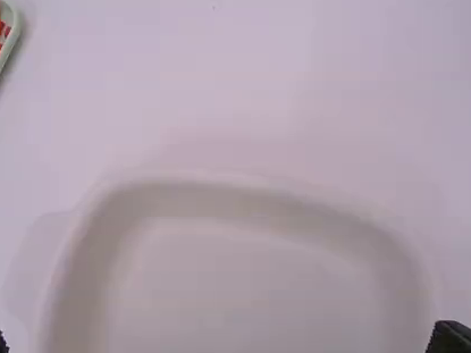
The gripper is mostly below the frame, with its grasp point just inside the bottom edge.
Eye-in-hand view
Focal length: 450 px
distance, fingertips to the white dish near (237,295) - 6.3in
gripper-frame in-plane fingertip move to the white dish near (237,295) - 0.4in to the right / 3.7in down
